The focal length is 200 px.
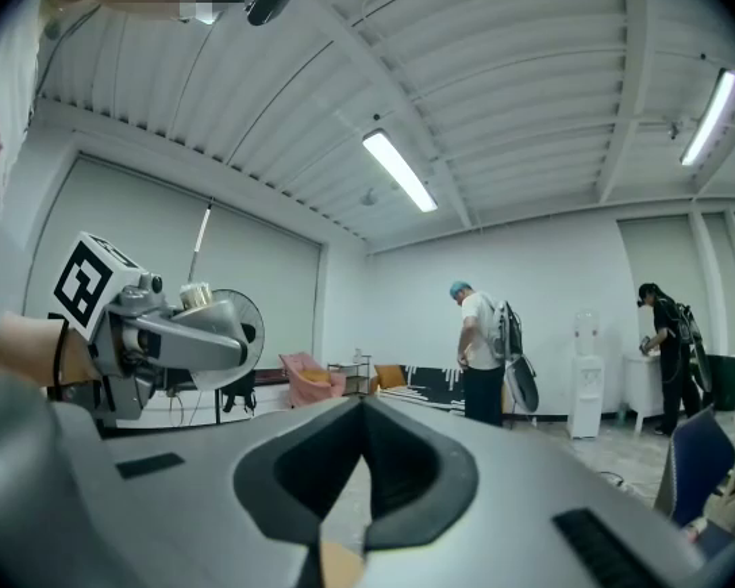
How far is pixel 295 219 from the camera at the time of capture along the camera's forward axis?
266.7 centimetres

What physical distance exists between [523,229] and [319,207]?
3018 millimetres

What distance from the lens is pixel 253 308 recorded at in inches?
66.05

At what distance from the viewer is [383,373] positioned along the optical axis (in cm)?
280.5

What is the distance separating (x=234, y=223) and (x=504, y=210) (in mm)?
3684

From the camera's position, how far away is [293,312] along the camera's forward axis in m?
2.872

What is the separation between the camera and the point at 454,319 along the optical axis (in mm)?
2866

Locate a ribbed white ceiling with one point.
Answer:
(524, 70)

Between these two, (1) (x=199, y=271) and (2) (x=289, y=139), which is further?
(1) (x=199, y=271)

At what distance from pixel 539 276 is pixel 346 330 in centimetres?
302.7

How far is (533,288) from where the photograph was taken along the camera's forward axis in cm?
228.0

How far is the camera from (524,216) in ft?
7.557

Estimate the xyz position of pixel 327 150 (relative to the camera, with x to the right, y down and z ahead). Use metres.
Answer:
(-0.410, -1.474, 1.817)

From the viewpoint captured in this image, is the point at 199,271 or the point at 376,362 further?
the point at 376,362

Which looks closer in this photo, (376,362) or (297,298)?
(297,298)

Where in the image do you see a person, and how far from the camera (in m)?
[478,352], 1.382 m

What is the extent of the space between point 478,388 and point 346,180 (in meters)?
2.557

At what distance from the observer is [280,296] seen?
2722 millimetres

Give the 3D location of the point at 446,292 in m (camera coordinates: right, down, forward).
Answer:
(1.223, -0.022, 3.015)
